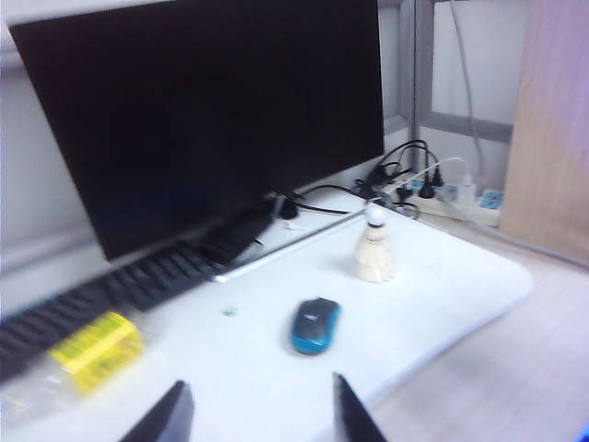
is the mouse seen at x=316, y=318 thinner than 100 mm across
Yes
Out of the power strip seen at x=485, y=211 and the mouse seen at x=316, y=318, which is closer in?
mouse
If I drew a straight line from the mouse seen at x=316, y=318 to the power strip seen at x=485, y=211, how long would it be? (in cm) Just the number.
47.5
